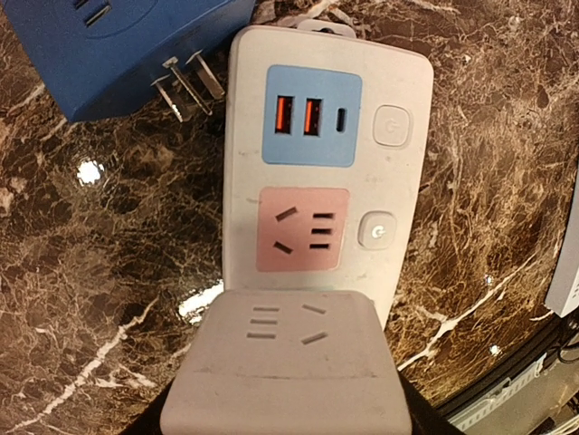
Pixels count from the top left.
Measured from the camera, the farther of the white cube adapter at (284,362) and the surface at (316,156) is the surface at (316,156).
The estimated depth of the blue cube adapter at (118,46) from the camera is 2 in.
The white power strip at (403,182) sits 5 in from the camera.
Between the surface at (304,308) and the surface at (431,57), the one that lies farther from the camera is the surface at (431,57).
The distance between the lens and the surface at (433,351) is 8 in.
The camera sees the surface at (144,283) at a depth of 6 in.
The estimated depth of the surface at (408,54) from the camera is 4 in.
